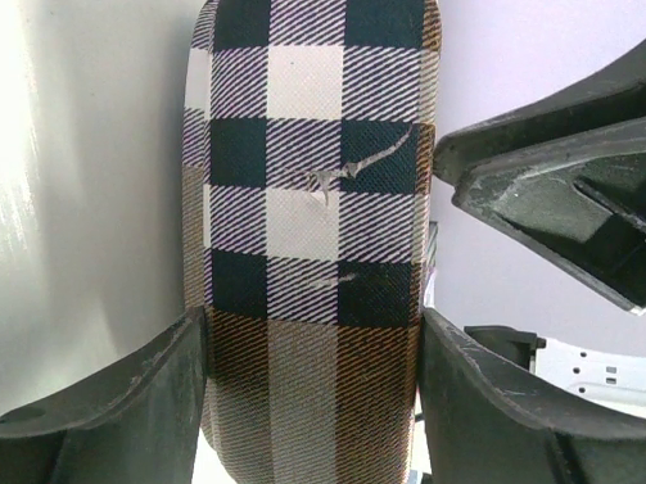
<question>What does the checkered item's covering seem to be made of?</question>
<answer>Woven fabric, by its look.</answer>
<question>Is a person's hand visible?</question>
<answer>No, none is visible.</answer>
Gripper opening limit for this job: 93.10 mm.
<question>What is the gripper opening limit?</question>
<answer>The gripper opening limit is 93.10 mm.</answer>
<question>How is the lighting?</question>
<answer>The scene is brightly lit, with a glare on the pale surface at the left.</answer>
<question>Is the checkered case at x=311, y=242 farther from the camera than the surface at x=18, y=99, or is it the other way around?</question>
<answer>Comparing the surface at x=18, y=99 and the checkered case at x=311, y=242, the more distant object is the checkered case at x=311, y=242.</answer>
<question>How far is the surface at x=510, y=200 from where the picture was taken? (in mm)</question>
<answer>The depth of the surface at x=510, y=200 is 178 millimeters.</answer>
